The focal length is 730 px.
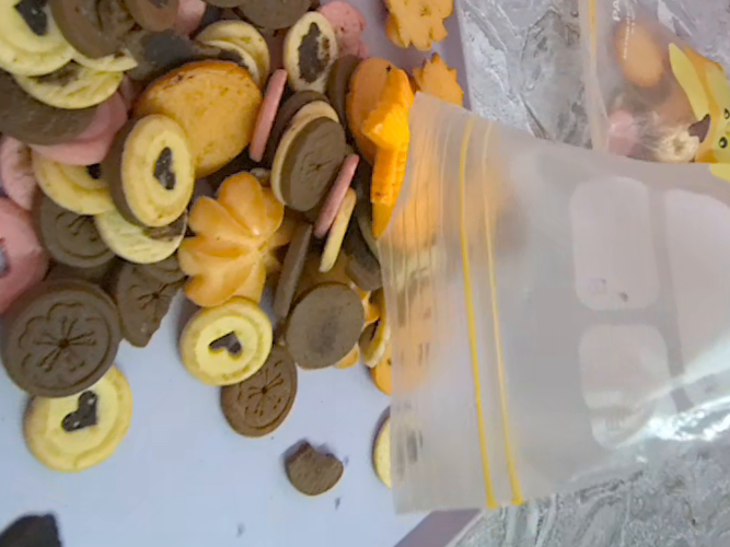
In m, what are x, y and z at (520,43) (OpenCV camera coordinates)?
(0.086, -0.120, 0.388)

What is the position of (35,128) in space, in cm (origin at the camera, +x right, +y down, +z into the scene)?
(-8.4, -3.6, 19.4)

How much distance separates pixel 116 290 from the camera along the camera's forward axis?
0.757 ft

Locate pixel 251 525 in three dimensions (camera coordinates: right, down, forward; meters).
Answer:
(-0.039, 0.081, 0.289)

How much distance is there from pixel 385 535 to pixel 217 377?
0.119 m

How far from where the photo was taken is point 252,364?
0.266 meters

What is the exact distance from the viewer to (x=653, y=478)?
52.7cm

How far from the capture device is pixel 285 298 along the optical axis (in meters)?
0.254

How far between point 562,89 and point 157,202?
28.2 centimetres

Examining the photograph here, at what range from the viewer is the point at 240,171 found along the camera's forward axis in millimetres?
249

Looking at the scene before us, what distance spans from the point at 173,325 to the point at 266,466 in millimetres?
66

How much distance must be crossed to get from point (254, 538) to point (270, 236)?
10.8 cm

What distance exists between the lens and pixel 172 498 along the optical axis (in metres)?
0.266

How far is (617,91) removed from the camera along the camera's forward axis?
1.435 feet

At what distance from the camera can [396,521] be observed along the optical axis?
0.343 m

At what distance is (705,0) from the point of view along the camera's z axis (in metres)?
0.559
